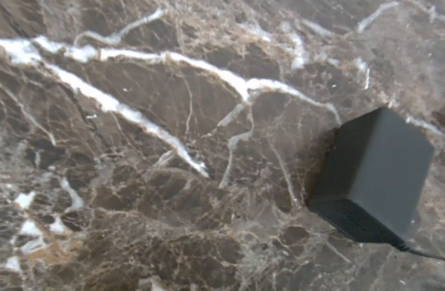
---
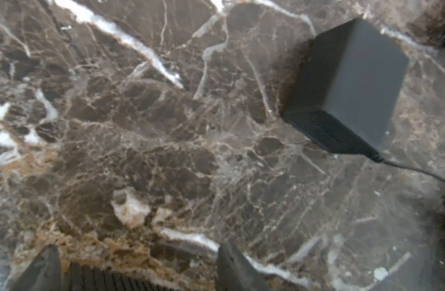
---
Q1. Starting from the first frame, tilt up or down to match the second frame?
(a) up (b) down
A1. (b)

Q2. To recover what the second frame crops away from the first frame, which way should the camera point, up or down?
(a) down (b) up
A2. (b)

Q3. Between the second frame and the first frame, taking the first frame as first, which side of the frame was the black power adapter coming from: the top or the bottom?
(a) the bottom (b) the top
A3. (a)

